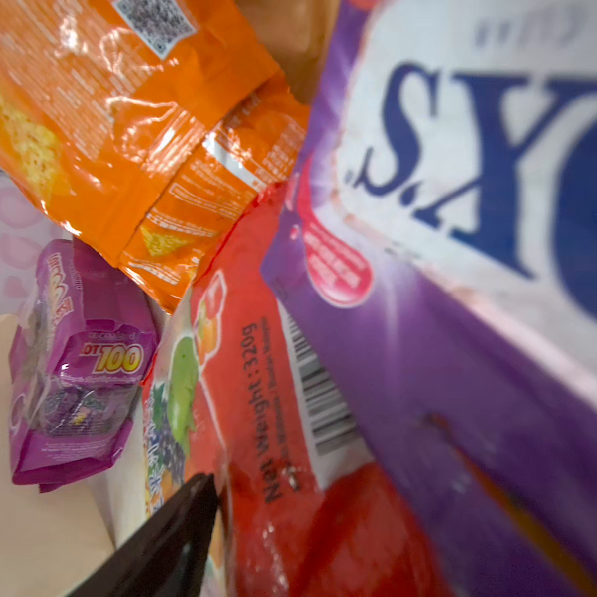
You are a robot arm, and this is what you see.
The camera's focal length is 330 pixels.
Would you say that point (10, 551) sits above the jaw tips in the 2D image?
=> No.
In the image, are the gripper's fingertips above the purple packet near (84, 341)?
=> No.
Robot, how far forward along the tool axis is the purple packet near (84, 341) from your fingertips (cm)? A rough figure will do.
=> About 13 cm along the axis.
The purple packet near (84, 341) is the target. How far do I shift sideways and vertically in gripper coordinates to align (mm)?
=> You'd move 179 mm left and 39 mm down.
